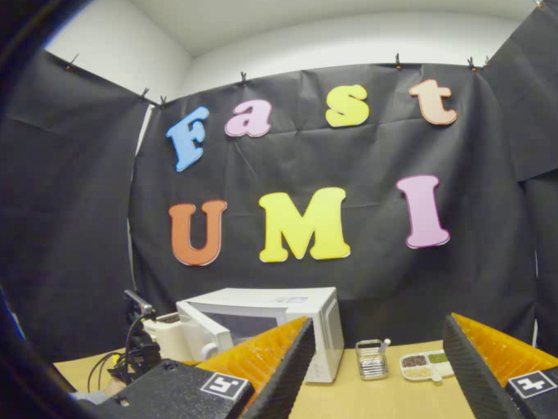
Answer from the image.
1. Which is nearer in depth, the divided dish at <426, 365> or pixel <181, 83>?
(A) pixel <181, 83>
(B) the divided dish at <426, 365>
(B) the divided dish at <426, 365>
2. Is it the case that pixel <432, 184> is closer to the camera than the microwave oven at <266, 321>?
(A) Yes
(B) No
(B) No
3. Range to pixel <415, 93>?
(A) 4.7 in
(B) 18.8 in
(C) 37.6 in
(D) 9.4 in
(C) 37.6 in
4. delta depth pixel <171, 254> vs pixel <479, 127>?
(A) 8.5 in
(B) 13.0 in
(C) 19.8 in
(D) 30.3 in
(B) 13.0 in
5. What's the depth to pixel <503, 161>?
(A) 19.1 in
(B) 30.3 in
(B) 30.3 in
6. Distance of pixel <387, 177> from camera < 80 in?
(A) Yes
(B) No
(A) Yes
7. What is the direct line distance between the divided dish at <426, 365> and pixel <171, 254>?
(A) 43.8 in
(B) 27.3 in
(A) 43.8 in
